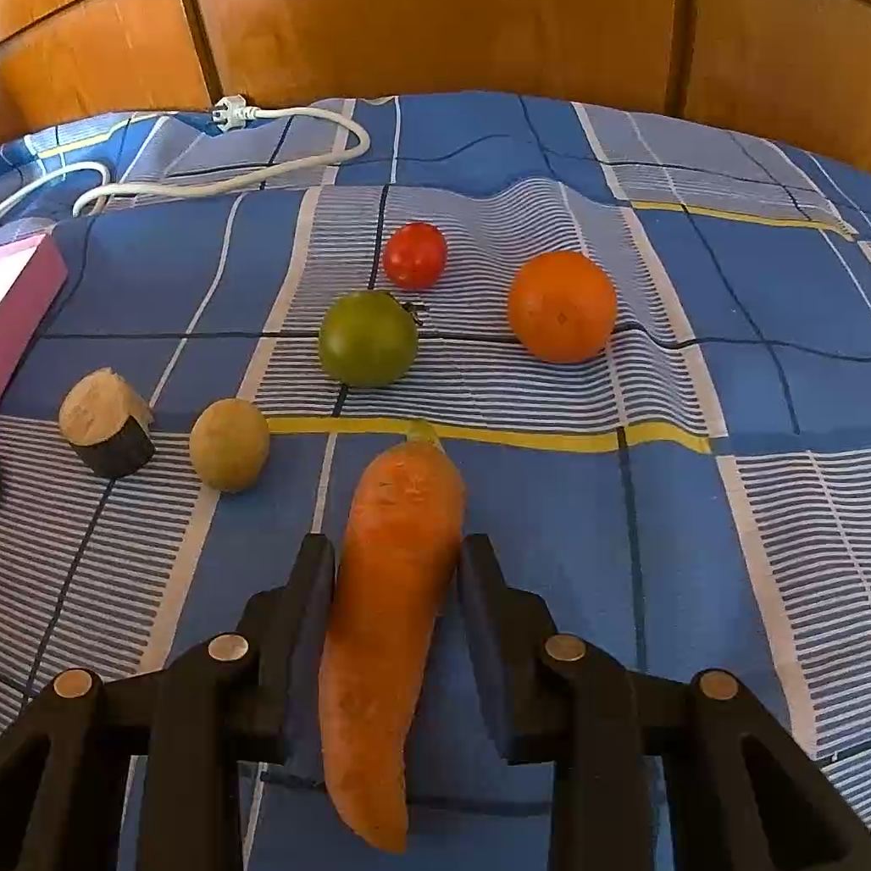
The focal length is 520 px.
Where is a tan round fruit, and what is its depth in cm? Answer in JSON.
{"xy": [229, 439], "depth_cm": 15.0}
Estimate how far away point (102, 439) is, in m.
0.152
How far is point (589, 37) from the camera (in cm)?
30.7
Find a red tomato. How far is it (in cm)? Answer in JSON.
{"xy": [417, 247], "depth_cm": 20.2}
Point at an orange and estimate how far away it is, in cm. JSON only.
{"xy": [563, 302], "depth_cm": 16.1}
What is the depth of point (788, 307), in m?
0.187
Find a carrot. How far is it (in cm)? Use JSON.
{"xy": [403, 535], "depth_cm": 11.1}
